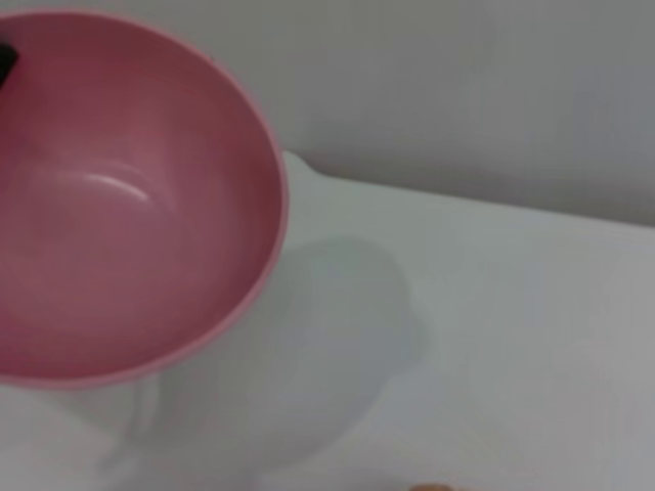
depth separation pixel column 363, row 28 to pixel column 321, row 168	4.2in.
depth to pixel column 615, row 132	14.5in.
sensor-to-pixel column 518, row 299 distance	14.9in.
